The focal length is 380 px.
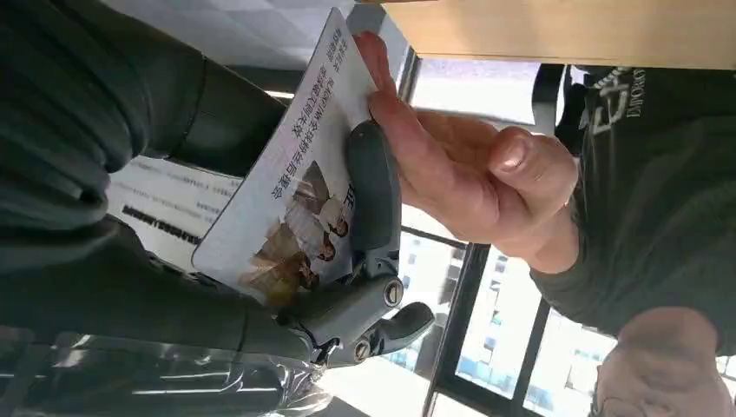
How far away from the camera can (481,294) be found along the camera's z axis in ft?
10.947

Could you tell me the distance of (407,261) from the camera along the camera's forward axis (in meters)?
3.737

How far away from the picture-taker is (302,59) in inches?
118.93

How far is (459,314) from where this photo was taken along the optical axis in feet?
10.898

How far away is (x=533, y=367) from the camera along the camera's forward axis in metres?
3.033
